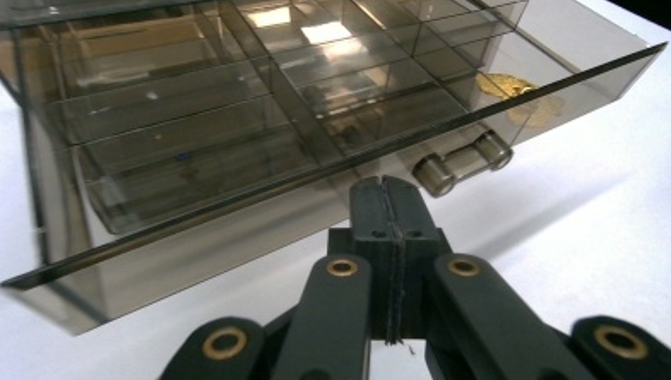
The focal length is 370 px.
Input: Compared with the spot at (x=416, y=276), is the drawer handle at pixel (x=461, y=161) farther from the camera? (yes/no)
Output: Yes.
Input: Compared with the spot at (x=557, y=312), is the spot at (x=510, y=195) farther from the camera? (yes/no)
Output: Yes.
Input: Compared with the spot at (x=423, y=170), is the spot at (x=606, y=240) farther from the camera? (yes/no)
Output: Yes.
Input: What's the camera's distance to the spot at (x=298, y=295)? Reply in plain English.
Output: Around 17.0cm.
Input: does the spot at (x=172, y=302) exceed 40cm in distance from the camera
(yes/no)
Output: No.
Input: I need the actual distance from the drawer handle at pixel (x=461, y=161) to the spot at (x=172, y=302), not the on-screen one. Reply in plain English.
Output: Around 13.5cm.
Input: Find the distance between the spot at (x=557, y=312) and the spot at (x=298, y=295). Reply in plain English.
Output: Close to 12.1cm.
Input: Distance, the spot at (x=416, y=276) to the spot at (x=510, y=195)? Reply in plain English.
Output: Best guess: 16.3cm.
